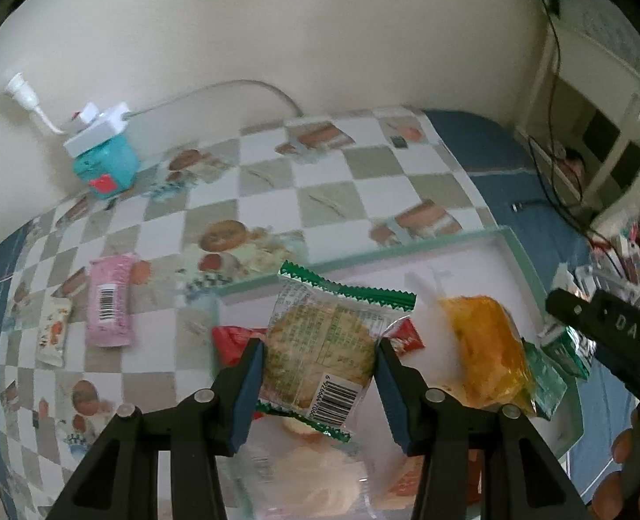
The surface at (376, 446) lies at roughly 161 millimetres from the camera.
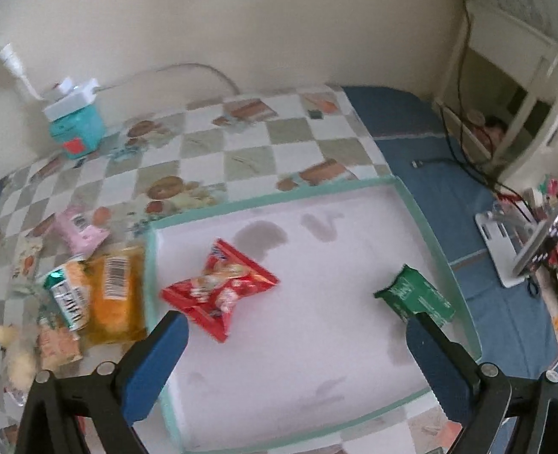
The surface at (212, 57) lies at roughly 374 millimetres from the camera.
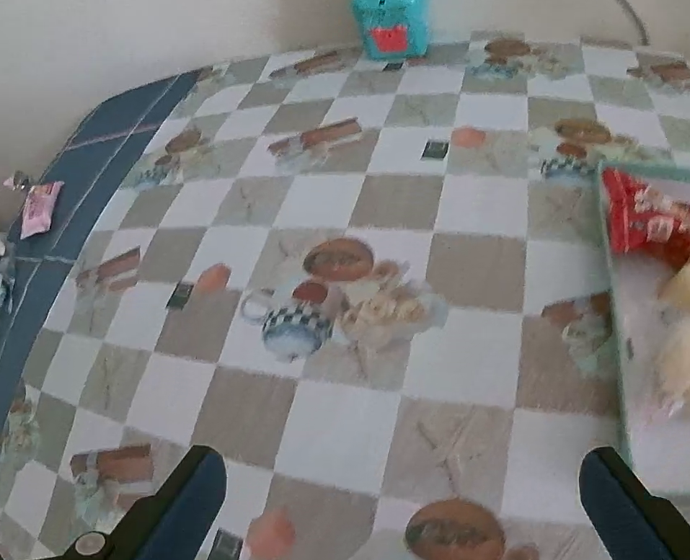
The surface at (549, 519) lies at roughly 186 millimetres from the camera.
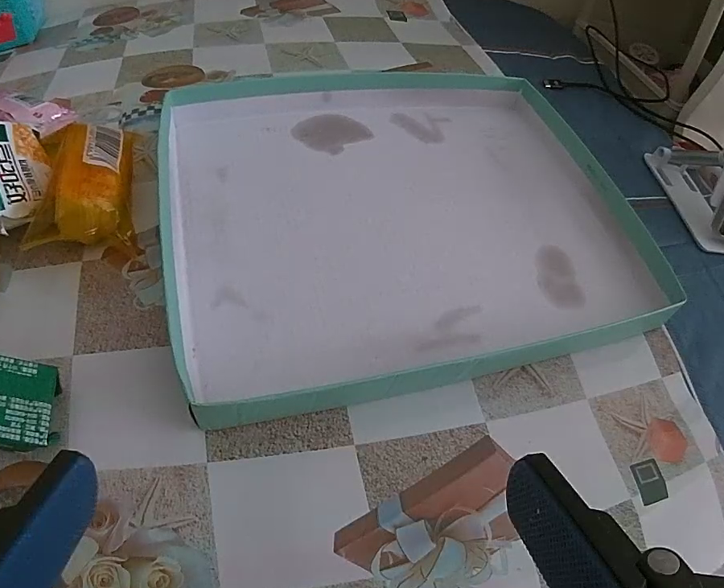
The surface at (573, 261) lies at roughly 300 millimetres from the camera.
